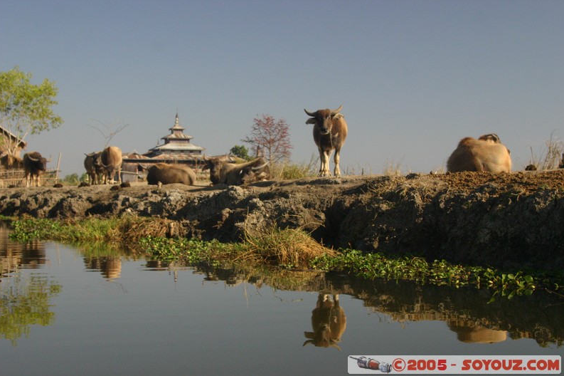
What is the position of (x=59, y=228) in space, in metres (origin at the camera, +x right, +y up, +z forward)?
(-5.24, -0.95, 14.64)

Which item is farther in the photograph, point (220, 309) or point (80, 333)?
point (220, 309)

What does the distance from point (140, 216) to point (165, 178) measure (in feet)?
30.5

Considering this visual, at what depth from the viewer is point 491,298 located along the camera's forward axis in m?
6.64

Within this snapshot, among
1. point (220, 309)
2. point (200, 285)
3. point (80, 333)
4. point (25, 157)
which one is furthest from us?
point (25, 157)

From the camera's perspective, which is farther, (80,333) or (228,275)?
(228,275)

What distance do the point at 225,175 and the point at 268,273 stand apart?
599 inches

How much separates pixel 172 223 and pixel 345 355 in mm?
8734

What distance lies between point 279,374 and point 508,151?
35.5 ft

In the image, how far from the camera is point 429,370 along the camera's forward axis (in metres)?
4.39

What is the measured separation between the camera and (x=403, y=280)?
794cm

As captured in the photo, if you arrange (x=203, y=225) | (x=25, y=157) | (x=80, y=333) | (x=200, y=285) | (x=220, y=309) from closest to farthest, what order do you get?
(x=80, y=333), (x=220, y=309), (x=200, y=285), (x=203, y=225), (x=25, y=157)

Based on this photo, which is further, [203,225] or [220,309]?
[203,225]

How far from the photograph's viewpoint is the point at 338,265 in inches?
353

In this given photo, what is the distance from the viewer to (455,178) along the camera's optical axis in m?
10.9

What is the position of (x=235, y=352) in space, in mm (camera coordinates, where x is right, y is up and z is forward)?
(-356, -1243, 4717)

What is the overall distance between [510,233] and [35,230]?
11.0 meters

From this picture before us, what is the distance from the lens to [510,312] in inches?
239

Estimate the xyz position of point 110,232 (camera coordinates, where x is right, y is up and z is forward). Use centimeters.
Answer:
(-365, -95, 1324)

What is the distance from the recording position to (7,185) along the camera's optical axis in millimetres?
34786

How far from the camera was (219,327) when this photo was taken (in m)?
5.44

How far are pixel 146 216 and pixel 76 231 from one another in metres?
1.91

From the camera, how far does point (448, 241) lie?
9.29 metres
